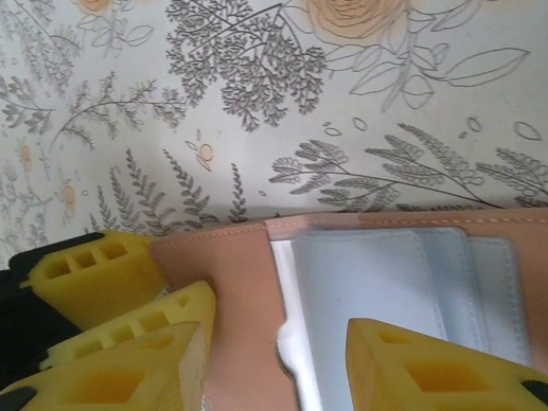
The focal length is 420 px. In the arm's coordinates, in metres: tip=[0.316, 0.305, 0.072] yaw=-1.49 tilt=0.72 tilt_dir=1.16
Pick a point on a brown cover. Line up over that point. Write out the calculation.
Brown cover: at (250, 390)
Going straight down, the gripper lands at: (370, 277)
Offset right in the picture ~ -0.056 m
Offset up in the picture ~ -0.064 m
Picture right, in the arm's axes = (cos(yaw), sin(yaw)) = (cos(-1.49), sin(-1.49)) = (0.081, -0.997)
Picture up, in the arm's axes = (-sin(yaw), cos(yaw)) = (0.997, 0.081)
Move = offset right * picture right + offset up * picture up = -0.056 * (0.081, -0.997) + (-0.064) * (0.997, 0.081) = (-0.068, 0.051) m
New position = tip + move = (0.316, 0.305) + (-0.068, 0.051) = (0.248, 0.356) m
Distance to move = sqrt((-0.068)**2 + 0.051**2) = 0.085 m
Lined up already (within 0.02 m)? 0.085 >= 0.02, so no
